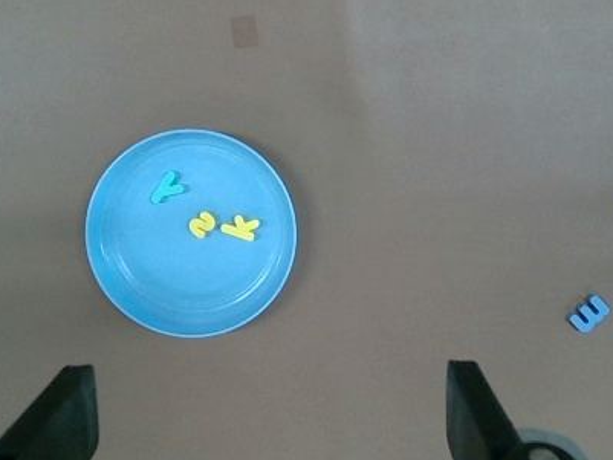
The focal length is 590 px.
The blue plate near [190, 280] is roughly 19.7 centimeters across.
